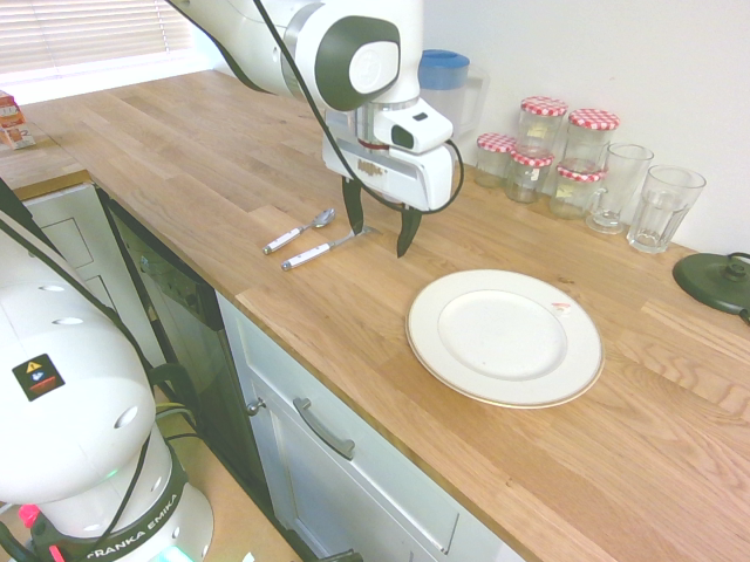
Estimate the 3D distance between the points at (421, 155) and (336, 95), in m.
0.130
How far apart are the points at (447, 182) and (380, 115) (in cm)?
11.2
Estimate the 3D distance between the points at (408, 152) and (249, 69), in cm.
19.1
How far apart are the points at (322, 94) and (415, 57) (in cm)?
13.2
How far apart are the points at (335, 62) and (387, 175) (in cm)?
19.0
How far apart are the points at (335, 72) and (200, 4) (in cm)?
13.0
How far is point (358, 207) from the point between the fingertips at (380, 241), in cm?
6.0
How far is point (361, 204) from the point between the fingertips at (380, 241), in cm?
6.2
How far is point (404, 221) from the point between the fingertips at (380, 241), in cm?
8.1
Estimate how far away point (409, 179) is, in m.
0.563
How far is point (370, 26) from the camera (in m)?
0.417
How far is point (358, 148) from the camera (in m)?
0.602
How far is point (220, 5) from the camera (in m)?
0.422
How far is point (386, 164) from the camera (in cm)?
57.8
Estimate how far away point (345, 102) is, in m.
0.443
